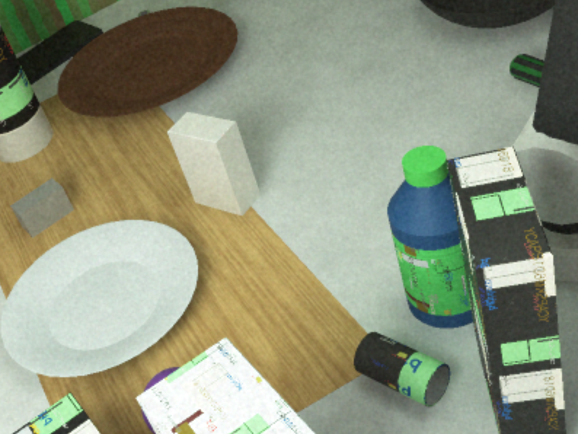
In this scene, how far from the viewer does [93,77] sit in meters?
1.125

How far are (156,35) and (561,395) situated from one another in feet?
2.519

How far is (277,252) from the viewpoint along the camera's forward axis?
2.671 feet

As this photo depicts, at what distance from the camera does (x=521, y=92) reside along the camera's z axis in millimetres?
903

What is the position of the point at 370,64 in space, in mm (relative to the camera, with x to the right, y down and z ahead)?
(88, -168, 1003)

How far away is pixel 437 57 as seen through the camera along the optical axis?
98.2cm

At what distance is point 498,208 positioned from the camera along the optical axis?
0.528 m

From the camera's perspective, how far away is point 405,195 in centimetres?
65.0

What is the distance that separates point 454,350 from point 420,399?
63mm

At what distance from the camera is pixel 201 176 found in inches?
33.68

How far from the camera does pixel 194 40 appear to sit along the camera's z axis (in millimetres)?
1135

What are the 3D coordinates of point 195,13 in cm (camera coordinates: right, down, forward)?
(-12.2, -26.6, 116.3)

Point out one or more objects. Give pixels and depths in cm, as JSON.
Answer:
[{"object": "battery", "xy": [402, 369], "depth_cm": 64.9}, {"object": "box", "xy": [511, 300], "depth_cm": 51.6}]

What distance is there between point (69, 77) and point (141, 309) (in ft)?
1.462
